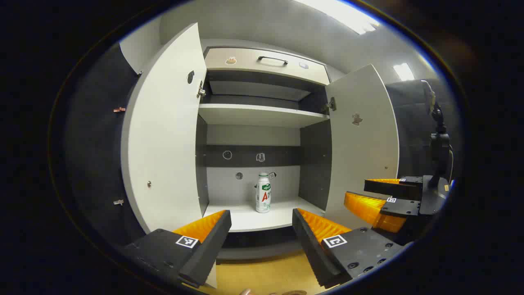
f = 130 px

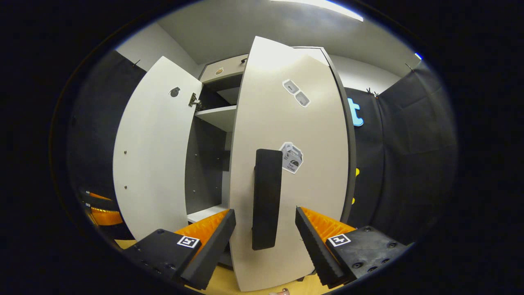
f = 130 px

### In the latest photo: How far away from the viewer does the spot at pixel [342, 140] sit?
26 cm from the camera.

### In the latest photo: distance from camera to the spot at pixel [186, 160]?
About 40 cm from the camera.

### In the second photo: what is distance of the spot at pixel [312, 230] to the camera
The depth is 8 cm.

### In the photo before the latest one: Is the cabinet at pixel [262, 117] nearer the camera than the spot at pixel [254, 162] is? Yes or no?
yes

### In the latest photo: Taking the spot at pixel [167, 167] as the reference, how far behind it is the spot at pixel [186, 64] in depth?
Around 75 cm deeper.

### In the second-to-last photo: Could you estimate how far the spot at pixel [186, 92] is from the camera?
I'd estimate 23 cm.

